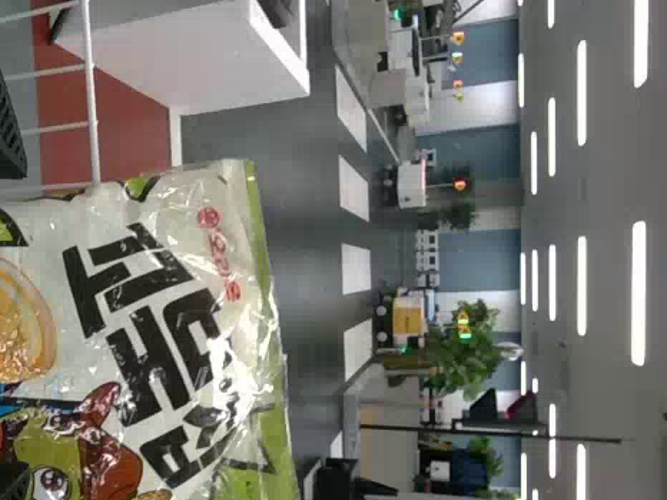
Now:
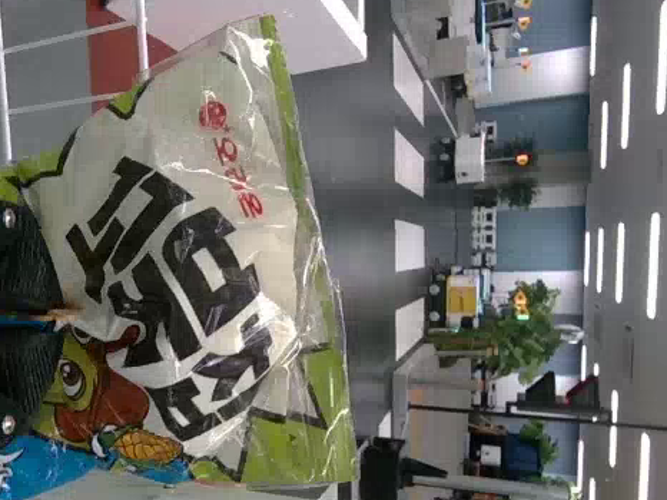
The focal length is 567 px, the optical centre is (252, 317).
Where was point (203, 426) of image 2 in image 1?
moved
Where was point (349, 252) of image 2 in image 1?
[298, 276]
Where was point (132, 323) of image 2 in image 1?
moved
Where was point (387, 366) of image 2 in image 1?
[337, 387]
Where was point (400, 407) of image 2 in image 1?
[350, 427]
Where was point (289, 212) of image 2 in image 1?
moved
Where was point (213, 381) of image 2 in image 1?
moved
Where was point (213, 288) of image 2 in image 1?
moved
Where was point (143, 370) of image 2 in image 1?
moved
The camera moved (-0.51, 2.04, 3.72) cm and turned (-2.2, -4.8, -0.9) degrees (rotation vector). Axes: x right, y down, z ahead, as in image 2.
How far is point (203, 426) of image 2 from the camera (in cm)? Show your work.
In image 1: it moved, so can't triangulate
Depth by eye: about 19.4 cm
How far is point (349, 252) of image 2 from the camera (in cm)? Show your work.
In image 1: (298, 276)
Lens distortion: small
With the camera's turn undone = (298, 276) rotated by (2.2, 4.8, 0.9) degrees = (347, 255)
Shift in y = 255 - 252 = 3 px, too small to triangulate
Depth by eye: about 412.3 cm
